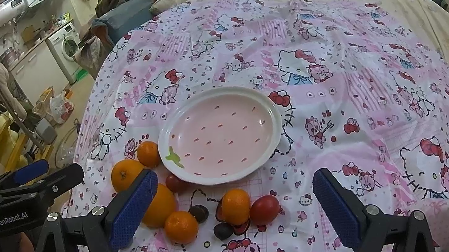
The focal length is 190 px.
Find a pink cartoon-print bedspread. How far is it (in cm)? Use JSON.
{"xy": [370, 105], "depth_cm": 27.9}
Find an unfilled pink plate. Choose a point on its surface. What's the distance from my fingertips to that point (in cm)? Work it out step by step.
Where the fingertips would meet: pixel (236, 169), depth ≈ 12.9 cm
Unfilled pink plate: pixel (224, 133), depth ≈ 32.3 cm
Forward = object depth − fingertip depth = 32.3 − 12.9 = 19.4 cm
Right of the fingertips ≈ -1.9 cm
Down from the fingertips ≈ -0.9 cm
Straight-line distance = √(forward² + right² + down²) = √(19.4² + (-1.9)² + (-0.9)²) = 19.5 cm
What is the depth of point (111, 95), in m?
0.438
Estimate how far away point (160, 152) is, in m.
0.279
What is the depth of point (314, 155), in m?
0.265
